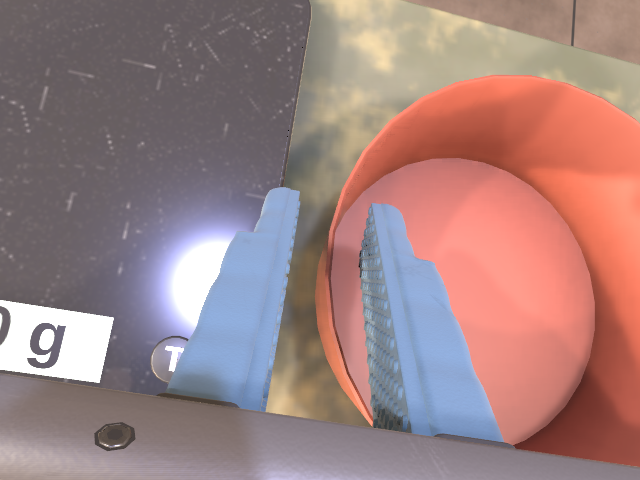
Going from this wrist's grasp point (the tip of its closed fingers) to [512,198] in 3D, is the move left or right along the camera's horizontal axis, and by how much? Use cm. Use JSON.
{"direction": "right", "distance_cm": 9.0}

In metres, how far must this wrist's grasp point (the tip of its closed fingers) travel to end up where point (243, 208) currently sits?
0.044

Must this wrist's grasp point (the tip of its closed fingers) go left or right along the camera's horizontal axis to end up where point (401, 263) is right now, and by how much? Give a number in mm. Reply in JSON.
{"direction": "right", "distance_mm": 19}

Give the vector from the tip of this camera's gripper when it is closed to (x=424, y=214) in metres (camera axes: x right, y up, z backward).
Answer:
(0.045, 0.007, -0.059)

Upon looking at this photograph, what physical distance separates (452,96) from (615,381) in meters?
0.145

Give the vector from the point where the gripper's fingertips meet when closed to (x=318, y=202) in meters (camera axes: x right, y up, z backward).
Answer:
(-0.004, 0.012, -0.052)

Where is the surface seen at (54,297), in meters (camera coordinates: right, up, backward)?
(-0.098, -0.021, -0.213)

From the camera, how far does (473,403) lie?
105mm

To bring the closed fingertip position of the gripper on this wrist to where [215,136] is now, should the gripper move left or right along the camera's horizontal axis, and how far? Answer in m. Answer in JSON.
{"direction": "left", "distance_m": 0.047}

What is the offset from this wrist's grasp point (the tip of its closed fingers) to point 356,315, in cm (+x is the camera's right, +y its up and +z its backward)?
(1.2, -3.8, -4.4)

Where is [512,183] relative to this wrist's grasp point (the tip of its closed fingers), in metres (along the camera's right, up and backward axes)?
(0.090, 0.023, -0.072)

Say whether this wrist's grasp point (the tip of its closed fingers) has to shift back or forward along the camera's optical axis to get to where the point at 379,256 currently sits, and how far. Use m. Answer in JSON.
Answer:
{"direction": "back", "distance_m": 0.045}

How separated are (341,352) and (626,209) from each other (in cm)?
15.3

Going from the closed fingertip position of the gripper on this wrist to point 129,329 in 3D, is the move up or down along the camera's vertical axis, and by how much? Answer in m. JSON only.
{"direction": "down", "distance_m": 0.038}

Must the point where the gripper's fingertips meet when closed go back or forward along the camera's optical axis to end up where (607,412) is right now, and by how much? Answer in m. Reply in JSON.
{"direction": "forward", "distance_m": 0.035}

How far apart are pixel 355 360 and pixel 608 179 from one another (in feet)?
0.446

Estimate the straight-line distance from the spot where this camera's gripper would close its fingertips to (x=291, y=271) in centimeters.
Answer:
5.0

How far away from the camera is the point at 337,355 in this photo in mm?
184

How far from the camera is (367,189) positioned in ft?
0.865

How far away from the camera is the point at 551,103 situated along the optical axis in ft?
0.757
